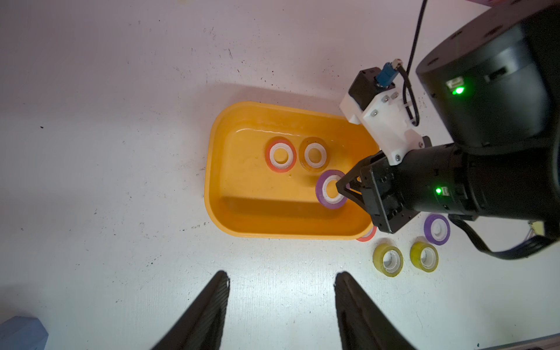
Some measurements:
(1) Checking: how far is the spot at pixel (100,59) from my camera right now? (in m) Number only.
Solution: 0.284
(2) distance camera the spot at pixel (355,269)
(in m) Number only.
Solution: 0.341
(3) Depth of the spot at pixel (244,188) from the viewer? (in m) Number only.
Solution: 0.312
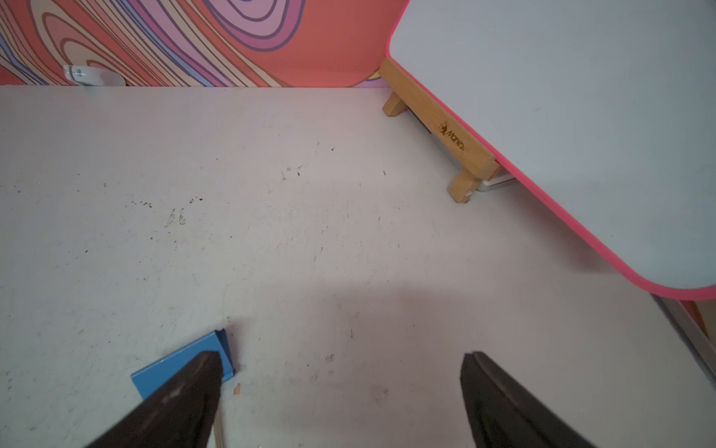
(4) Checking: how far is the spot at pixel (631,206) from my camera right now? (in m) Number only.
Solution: 0.155
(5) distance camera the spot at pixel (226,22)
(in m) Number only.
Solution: 0.375
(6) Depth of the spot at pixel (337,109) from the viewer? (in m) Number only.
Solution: 0.357
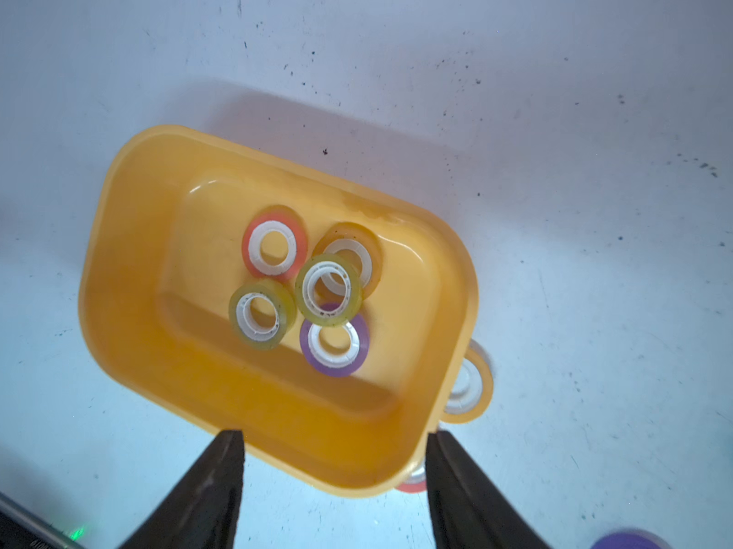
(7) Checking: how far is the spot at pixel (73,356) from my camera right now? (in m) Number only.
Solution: 0.267
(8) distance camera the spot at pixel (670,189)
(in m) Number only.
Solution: 0.213
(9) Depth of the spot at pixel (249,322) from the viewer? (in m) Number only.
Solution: 0.233
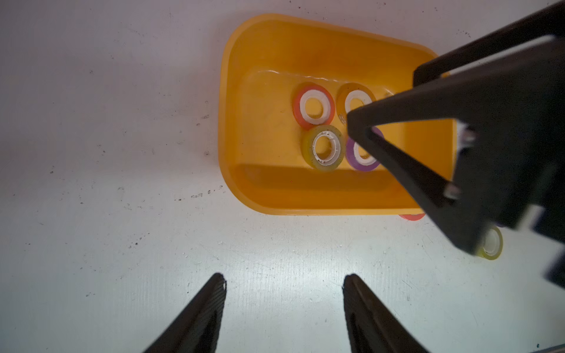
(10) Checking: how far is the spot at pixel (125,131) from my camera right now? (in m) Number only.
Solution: 0.202
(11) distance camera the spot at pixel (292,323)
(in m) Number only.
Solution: 0.235
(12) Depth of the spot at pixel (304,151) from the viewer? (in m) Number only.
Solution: 0.231
